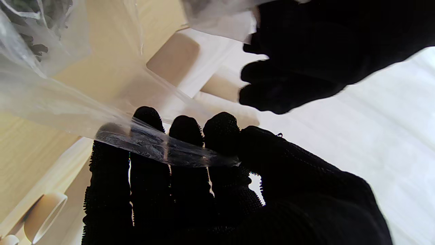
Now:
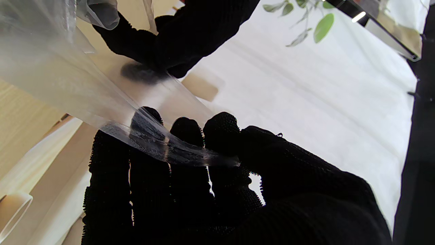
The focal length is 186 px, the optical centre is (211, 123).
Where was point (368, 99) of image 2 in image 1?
[408, 95]
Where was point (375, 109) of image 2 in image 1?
[417, 106]
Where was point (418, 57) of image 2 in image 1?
out of view
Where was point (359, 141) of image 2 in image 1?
[400, 142]
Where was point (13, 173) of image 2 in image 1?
[50, 173]
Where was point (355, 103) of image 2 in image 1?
[393, 100]
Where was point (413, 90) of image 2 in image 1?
out of view
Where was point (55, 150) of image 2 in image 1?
[88, 151]
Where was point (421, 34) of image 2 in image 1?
out of view
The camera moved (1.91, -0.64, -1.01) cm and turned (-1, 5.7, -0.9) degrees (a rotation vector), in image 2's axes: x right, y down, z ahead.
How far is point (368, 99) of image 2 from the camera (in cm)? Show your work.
In image 1: (408, 95)
Lens distortion: too large to triangulate
Estimated depth ≈ 77.7 cm
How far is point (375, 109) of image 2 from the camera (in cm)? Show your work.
In image 1: (417, 106)
Lens distortion: too large to triangulate
Estimated depth ≈ 76.5 cm
